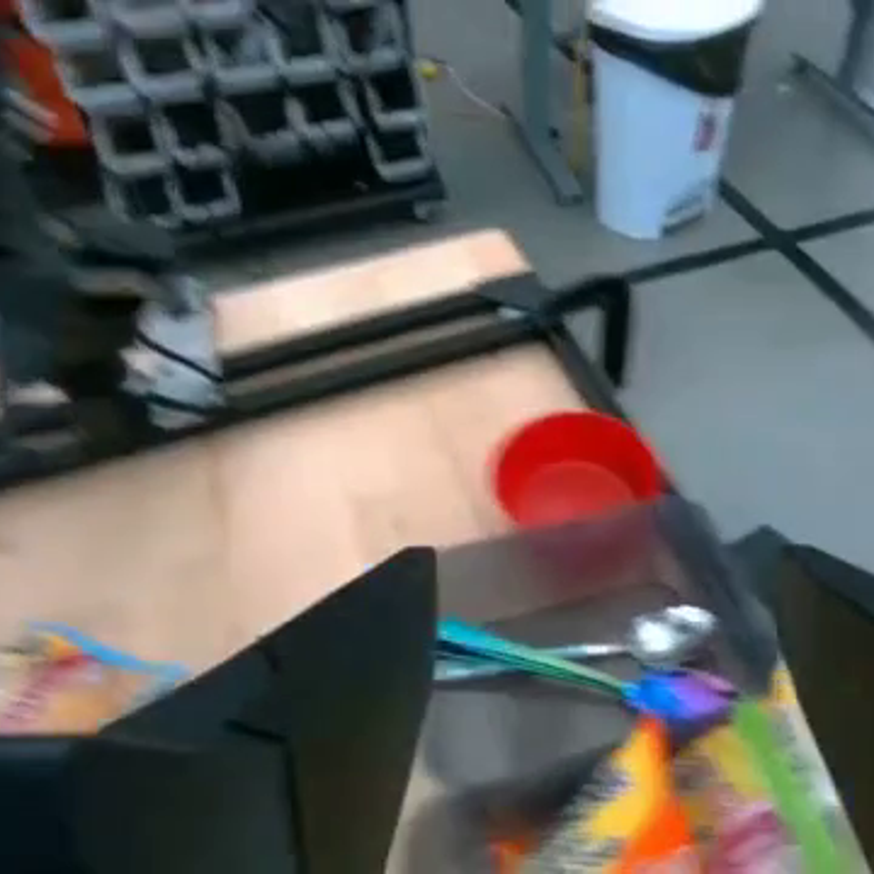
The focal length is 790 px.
How far ahead, along the approach direction, is the spoon seen at x=666, y=632 from the gripper fingers?
317 mm

Which one, up or down in the camera frame, makes the tool point straight at the spoon seen at x=666, y=632?
down

left or right to line up w/ the spoon seen at x=666, y=632?
right

